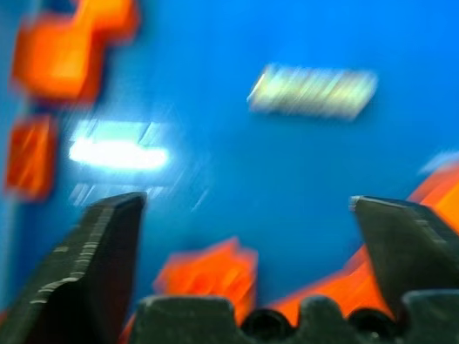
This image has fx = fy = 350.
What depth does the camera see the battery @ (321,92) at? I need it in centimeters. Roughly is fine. I'd say 14 centimeters.
